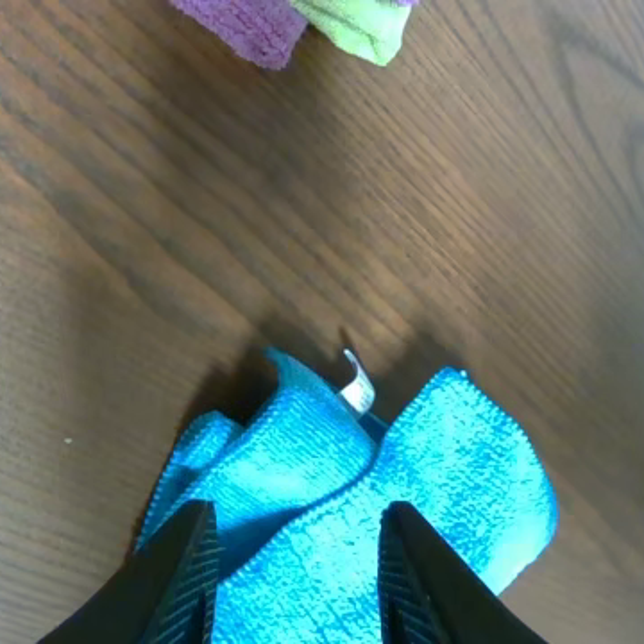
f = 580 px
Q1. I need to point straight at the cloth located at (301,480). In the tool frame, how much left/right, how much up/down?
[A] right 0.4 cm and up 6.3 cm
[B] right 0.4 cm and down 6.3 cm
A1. B

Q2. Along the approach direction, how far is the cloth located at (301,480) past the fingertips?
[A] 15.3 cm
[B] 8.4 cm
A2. B

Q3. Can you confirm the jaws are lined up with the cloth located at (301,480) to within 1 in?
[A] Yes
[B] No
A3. B

